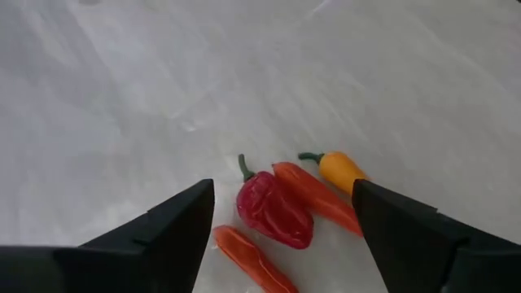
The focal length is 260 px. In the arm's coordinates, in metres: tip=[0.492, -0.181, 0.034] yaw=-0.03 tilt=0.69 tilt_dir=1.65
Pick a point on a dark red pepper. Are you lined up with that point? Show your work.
Dark red pepper: at (273, 211)
Spot straight below the gripper: (287, 197)
Gap right in the image ~ -0.006 m
Gap up in the image ~ -0.006 m
Image right, in the arm's axes = (cos(yaw), sin(yaw)) = (cos(-0.03), sin(-0.03)) = (1.000, -0.030)
Image up, in the arm's axes = (-sin(yaw), cos(yaw)) = (0.030, 1.000)
Move = gap right * image right + gap up * image up = -0.006 * (1.000, -0.030) + (-0.006) * (0.030, 1.000) = (-0.006, -0.006) m
New position = tip + move = (0.492, -0.181) + (-0.006, -0.006) = (0.486, -0.187) m
Distance to move = sqrt((-0.006)**2 + (-0.006)**2) = 0.008 m
Lined up (within 0.02 m)? 0.008 < 0.02, so yes
